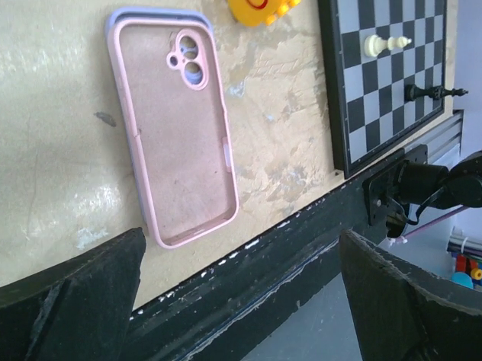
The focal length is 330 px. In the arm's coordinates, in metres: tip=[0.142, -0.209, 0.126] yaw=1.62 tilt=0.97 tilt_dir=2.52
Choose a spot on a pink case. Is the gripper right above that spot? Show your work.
Pink case: at (174, 110)
Going straight down, the gripper lands at: (146, 201)
Offset right in the image ≈ 0.024 m
Offset up in the image ≈ 0.062 m
Image right, in the arm's axes = (cos(yaw), sin(yaw)) = (cos(1.62), sin(1.62)) = (-0.049, 0.999)
Image up, in the arm's axes = (-sin(yaw), cos(yaw)) = (-0.999, -0.049)
Move = offset right × image right + offset up × image up = 0.024 × (-0.049, 0.999) + 0.062 × (-0.999, -0.049) = (-0.063, 0.021) m
Goal = tip + move = (0.142, -0.209) + (-0.063, 0.021) = (0.079, -0.188) m
Length of the move = √((-0.063)² + 0.021²) = 0.066 m
Lined up (within 0.02 m)? 0.066 ≥ 0.02, so no
